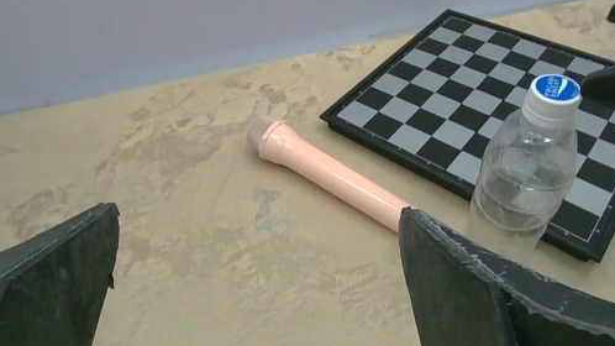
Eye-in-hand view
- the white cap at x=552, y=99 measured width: 0.029 m
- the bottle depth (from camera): 0.324 m
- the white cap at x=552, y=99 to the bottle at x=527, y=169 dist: 0.055 m
